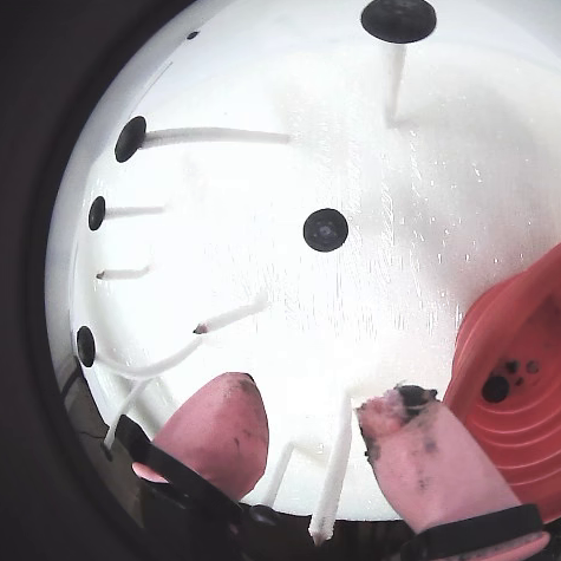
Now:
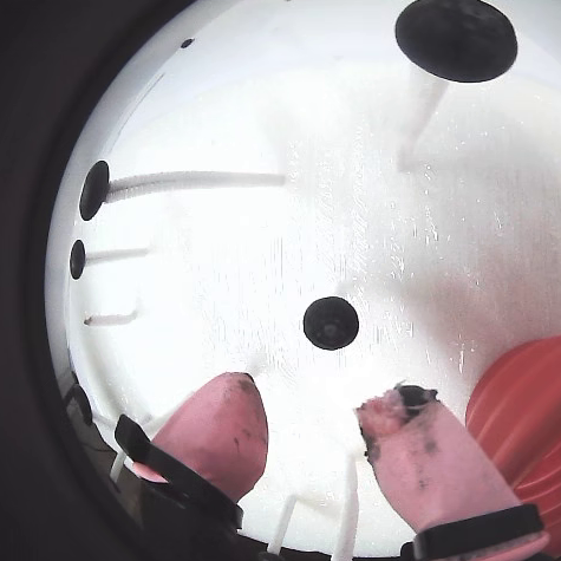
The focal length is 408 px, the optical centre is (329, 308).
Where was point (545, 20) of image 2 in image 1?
out of view
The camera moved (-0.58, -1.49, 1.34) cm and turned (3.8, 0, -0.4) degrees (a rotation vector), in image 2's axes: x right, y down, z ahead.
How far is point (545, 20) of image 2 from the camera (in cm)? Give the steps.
Same point in image 1: out of view, so can't triangulate
Estimated depth ~ 13.9 cm
